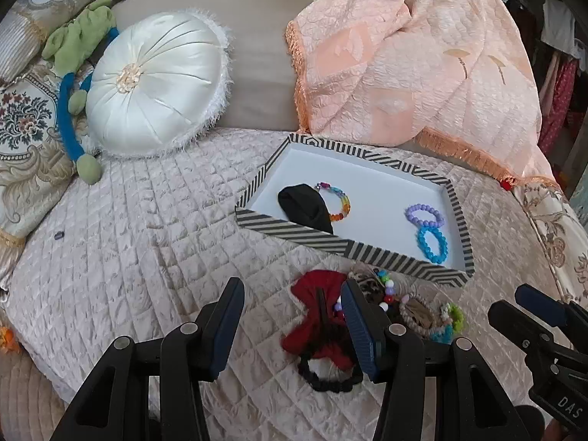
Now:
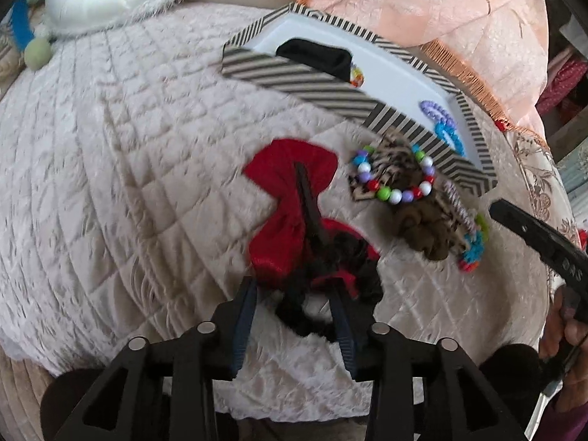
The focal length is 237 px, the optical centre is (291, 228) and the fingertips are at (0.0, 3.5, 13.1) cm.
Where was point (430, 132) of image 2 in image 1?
[397, 252]
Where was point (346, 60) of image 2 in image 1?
[321, 210]
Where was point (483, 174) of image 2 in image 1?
[456, 271]
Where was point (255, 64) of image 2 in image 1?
[258, 221]
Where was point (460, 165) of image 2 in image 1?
[431, 270]
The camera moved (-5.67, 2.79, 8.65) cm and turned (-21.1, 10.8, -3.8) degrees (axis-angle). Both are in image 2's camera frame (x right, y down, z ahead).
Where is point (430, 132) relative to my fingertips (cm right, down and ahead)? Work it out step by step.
Match in image 1: (397, 252)
Lens distortion: too large to triangulate
Depth ≈ 17.9 cm
Right of the camera ≈ 13.0 cm
Down from the camera ≈ -9.0 cm
Offset = (right, down, depth) - fingertips = (13.0, -9.0, 17.9) - (0.0, 3.5, 13.1) = (13.0, -12.5, 4.8) cm
Would the fingertips close on that exact spot? no
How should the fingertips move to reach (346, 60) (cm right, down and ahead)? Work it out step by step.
Match in image 1: (321, 210)
Lens distortion: too large to triangulate
Depth ≈ 16.2 cm
Right of the camera ≈ 4.7 cm
Down from the camera ≈ -14.5 cm
Offset = (right, down, depth) - fingertips = (4.7, -14.5, 16.2) - (0.0, 3.5, 13.1) = (4.7, -18.0, 3.1) cm
Would the fingertips close on that exact spot? no
